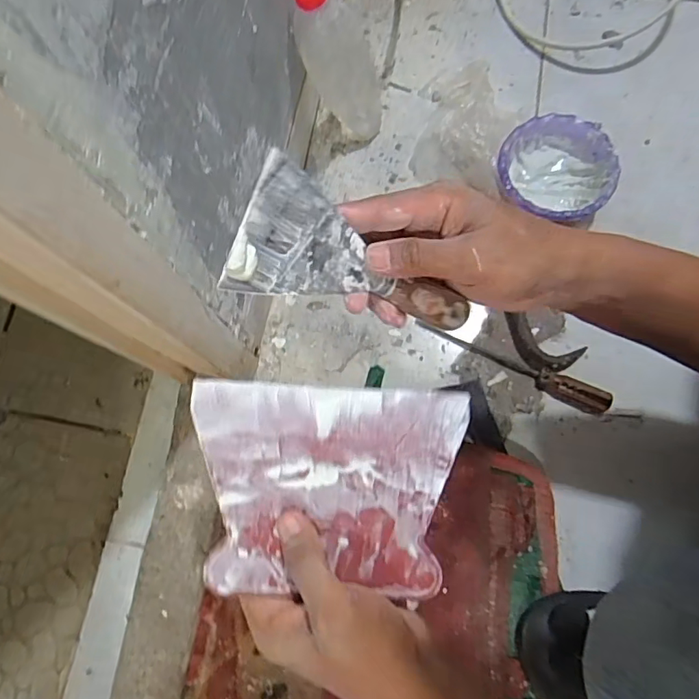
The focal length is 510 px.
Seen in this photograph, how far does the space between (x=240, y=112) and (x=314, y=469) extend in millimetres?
282

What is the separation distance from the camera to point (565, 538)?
1.714ft

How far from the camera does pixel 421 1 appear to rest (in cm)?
69.5

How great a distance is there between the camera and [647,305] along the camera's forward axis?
31.7cm

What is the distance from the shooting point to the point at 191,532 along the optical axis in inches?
19.67

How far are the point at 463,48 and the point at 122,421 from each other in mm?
649

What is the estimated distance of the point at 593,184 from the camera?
0.591m

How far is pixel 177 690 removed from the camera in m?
0.459

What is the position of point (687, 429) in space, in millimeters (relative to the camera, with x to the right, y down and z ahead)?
(353, 84, 529)

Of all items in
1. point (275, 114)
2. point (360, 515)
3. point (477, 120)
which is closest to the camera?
point (360, 515)

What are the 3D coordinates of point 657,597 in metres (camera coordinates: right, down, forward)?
(0.113, 0.091, 0.185)

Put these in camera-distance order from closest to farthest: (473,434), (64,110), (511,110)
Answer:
(64,110) < (473,434) < (511,110)

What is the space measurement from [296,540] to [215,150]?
27.0 centimetres

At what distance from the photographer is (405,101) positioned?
665mm

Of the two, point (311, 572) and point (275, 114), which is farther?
point (275, 114)

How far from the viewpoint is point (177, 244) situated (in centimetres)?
33.3

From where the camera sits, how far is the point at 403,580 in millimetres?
298

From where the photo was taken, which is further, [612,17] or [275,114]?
[612,17]

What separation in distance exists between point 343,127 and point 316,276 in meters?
0.432

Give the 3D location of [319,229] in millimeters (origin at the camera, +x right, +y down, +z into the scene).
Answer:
(-17, -65, 274)

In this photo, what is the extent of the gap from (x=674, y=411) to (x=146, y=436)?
1.882 feet

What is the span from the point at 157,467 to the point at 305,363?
0.643 feet

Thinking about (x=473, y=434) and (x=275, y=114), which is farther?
(x=473, y=434)
